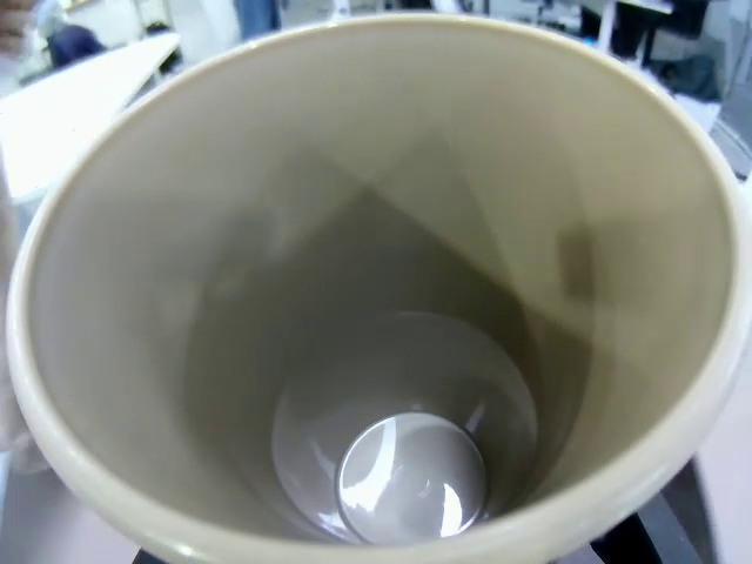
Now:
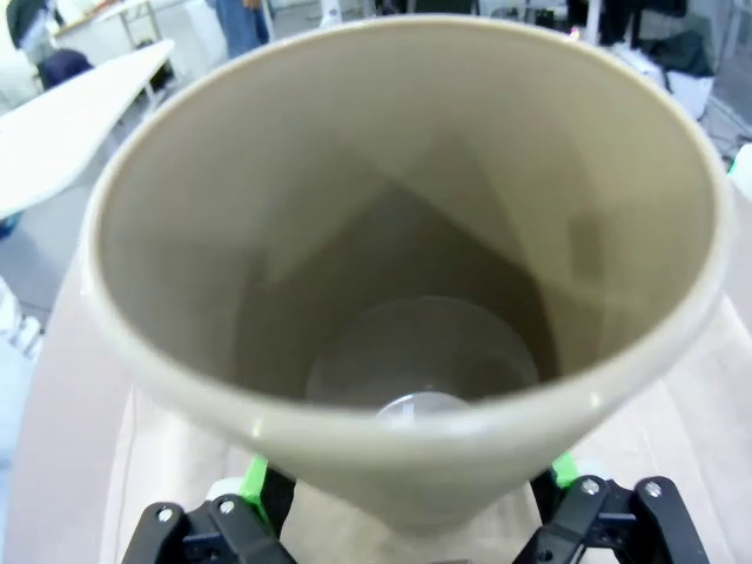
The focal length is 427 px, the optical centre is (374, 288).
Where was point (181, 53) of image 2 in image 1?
[190, 37]
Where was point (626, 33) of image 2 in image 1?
[638, 51]
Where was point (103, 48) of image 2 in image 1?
[114, 26]
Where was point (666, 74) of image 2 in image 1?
[674, 95]
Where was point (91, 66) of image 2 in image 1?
[99, 46]
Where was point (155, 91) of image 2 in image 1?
[163, 75]
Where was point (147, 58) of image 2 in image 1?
[152, 51]
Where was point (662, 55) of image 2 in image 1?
[671, 78]
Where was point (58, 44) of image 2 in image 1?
[69, 18]
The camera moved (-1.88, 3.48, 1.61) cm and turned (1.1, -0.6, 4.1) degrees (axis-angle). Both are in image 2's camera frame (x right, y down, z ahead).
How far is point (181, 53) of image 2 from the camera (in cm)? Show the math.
Match in image 1: (190, 37)
Lens distortion: too large to triangulate
Depth ≈ 281.2 cm
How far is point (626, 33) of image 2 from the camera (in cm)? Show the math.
Match in image 1: (638, 51)
Lens distortion: too large to triangulate
Depth ≈ 173.6 cm
